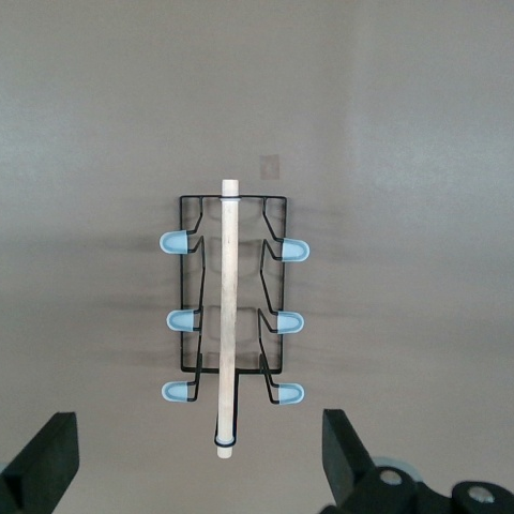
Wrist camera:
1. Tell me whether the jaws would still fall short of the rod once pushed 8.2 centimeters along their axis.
yes
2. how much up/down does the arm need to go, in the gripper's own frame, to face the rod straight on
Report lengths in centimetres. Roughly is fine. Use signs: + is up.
11
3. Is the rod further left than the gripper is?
no
